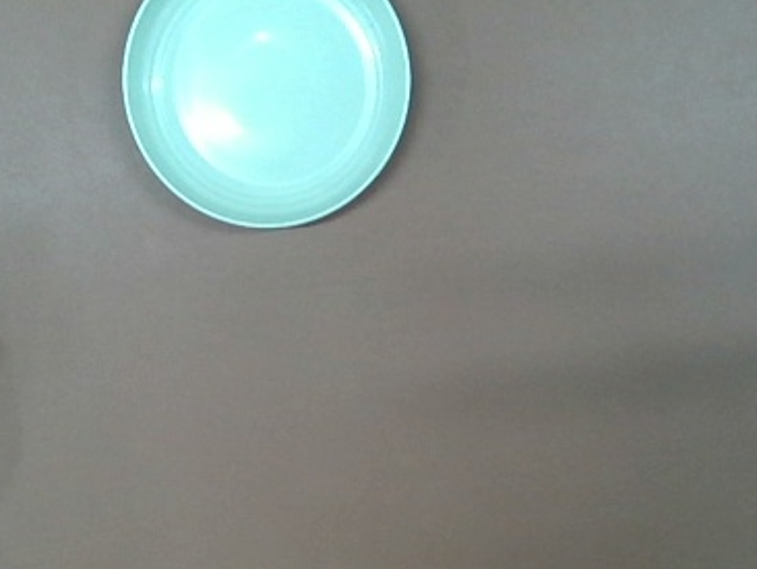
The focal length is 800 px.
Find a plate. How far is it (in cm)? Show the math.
Pixel: (263, 52)
Opposite edges: (123, 78), (410, 78)
Size in pixels = 410 - 123 = 287 px
Actual size ≈ 19.9 cm
Depth = focal length * actual size / size in pixels = 800 * 19.9 / 287 = 55.5 cm
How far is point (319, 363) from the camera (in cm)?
60.9
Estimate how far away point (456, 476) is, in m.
0.62
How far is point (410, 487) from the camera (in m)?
0.62
